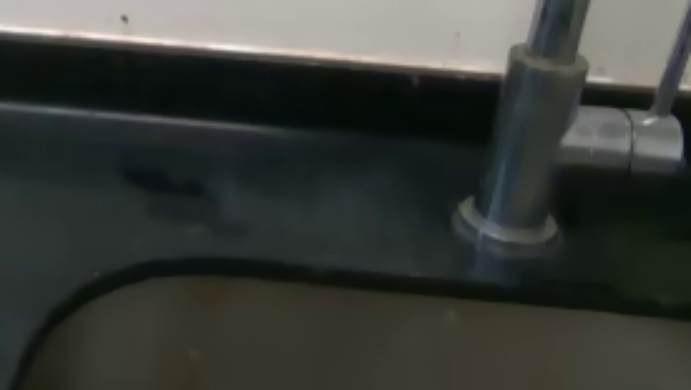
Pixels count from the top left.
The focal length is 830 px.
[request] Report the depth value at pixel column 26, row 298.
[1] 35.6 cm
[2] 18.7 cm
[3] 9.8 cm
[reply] [1] 35.6 cm
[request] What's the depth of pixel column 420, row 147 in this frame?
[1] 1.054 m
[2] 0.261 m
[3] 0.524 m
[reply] [3] 0.524 m
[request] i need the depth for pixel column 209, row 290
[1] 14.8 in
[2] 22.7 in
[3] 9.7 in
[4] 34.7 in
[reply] [1] 14.8 in
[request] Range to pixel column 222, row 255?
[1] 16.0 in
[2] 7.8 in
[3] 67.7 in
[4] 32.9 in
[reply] [1] 16.0 in
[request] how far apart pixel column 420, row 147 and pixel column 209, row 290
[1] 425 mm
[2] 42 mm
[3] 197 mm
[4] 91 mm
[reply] [3] 197 mm
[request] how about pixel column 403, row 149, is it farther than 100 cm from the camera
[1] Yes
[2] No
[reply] [2] No
